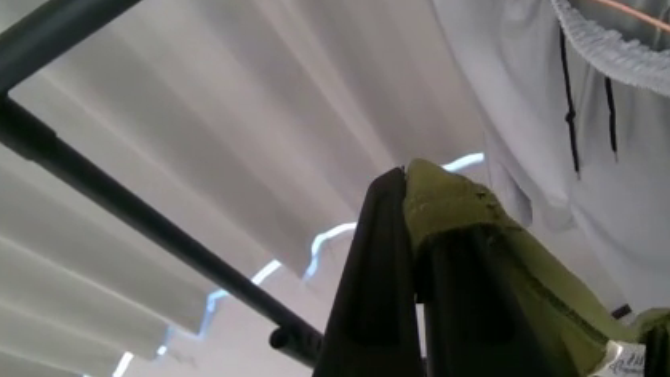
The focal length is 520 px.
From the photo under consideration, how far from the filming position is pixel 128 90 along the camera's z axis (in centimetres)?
101.3

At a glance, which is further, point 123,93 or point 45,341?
point 45,341

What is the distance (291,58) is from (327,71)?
0.288 feet

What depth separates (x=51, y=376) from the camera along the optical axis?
1.59 m

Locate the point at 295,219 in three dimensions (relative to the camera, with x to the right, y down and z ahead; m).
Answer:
(-0.107, 0.088, 1.464)

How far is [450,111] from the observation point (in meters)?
1.35

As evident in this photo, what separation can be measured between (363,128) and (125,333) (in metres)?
0.93

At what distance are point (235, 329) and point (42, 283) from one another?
53.6cm

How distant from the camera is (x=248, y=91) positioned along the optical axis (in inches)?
43.49

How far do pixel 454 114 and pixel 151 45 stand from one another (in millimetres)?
767

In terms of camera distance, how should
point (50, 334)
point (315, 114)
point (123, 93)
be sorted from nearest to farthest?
1. point (123, 93)
2. point (315, 114)
3. point (50, 334)

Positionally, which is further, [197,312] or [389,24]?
[197,312]

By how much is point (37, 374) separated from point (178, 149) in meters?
0.93

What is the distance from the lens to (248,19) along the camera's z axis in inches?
38.94

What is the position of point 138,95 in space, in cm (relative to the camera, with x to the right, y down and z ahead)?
(-37.8, -18.1, 102.7)

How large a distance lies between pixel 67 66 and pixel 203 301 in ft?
2.97

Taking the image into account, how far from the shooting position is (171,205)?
125.8cm

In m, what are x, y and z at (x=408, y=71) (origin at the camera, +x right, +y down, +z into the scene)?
(0.175, -0.275, 1.212)

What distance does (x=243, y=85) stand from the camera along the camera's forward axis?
1092 millimetres

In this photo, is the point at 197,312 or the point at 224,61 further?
the point at 197,312

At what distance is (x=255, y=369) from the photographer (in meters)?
1.46

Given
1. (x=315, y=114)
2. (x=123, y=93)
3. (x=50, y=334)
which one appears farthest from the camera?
(x=50, y=334)

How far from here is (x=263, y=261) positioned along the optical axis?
1.49 m
